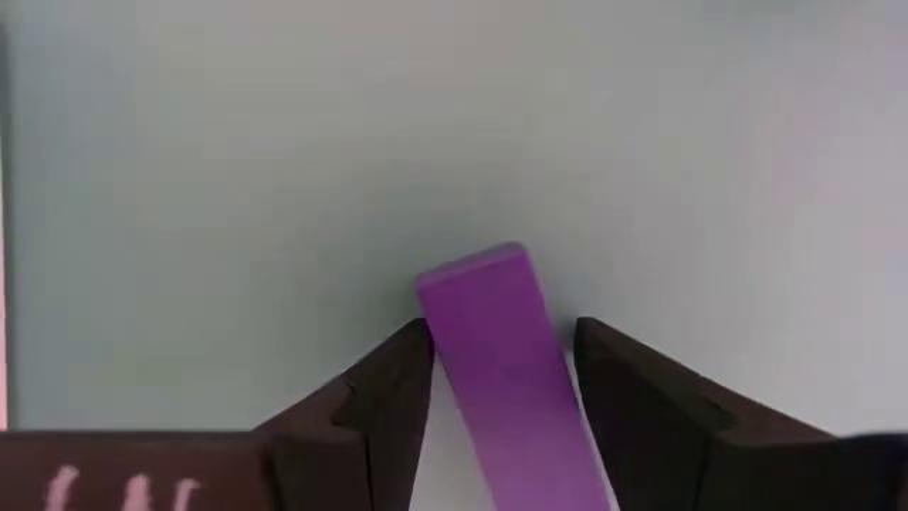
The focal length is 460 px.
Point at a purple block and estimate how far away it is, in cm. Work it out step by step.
Pixel: (480, 295)
Endpoints: (461, 409), (567, 373)
Size in pixels = sqrt((567 - 461)**2 + (409 - 373)**2) = 112 px
Physical size ~ 2.3 cm
Depth = focal length * physical size / size in pixels = 460 * 2.3 / 112 = 9.4 cm
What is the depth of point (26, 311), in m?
0.090
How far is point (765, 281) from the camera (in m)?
0.102
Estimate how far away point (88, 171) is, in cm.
8.8
